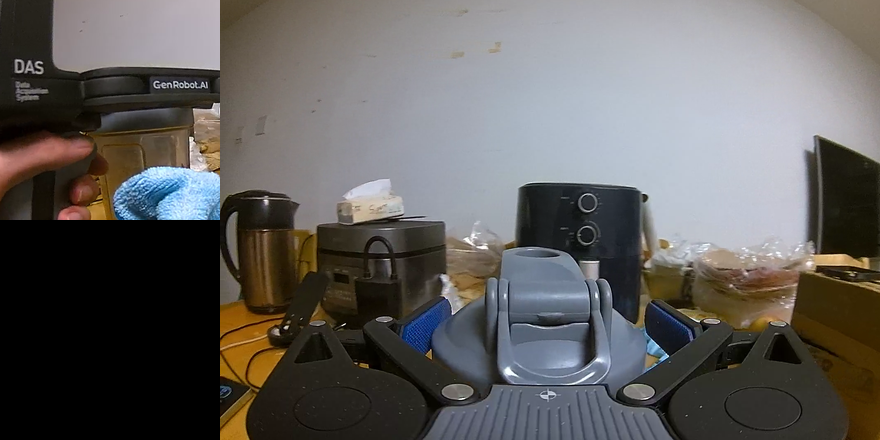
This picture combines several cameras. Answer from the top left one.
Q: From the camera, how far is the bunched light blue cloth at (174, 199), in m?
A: About 0.114 m.
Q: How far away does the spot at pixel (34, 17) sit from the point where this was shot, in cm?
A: 12.9 cm, roughly.
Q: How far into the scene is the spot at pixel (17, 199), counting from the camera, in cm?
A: Roughly 14.4 cm from the viewpoint.
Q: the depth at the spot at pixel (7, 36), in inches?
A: Its depth is about 4.6 in.
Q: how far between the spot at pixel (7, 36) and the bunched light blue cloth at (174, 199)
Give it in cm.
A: Roughly 9.9 cm in a straight line.
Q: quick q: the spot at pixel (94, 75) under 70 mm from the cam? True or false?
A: false
